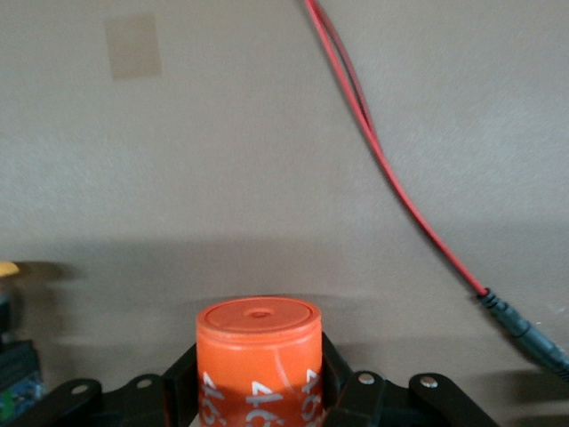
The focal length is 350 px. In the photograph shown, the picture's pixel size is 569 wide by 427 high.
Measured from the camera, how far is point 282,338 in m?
0.108

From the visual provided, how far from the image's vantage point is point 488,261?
16.2cm

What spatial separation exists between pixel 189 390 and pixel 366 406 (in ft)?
0.201

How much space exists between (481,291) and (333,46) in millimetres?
133

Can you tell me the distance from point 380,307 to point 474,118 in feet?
0.324

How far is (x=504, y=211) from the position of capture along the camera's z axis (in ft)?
0.529

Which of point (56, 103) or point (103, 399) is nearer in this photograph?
point (103, 399)

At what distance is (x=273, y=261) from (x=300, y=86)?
0.271ft

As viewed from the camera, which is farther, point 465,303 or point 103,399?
point 465,303

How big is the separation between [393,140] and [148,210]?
0.119m

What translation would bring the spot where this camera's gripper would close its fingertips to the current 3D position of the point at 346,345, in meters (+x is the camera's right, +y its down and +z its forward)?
(0.038, -0.002, -0.002)

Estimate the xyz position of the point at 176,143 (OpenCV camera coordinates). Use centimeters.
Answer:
(-5.2, -3.4, 16.0)

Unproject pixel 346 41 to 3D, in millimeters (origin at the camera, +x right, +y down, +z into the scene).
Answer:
(27, -82, 160)

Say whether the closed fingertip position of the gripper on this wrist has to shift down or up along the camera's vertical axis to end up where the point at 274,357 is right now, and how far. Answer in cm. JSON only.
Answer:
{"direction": "up", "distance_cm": 1.9}

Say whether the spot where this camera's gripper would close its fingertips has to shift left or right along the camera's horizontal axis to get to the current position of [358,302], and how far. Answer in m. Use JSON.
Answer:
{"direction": "right", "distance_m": 0.044}

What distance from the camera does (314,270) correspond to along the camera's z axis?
16.1cm

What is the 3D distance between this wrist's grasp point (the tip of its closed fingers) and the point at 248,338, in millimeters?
63

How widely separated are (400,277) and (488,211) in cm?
5.2

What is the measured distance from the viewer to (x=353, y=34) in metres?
0.160

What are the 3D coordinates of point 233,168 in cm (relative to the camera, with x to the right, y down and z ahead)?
(-2.5, -2.3, 16.0)

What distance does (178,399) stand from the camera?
0.105 m

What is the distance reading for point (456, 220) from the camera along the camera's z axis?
0.161 metres

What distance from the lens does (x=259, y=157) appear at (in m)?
0.160

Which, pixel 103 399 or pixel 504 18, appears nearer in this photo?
pixel 103 399

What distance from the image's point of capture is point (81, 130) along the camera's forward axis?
0.159 meters
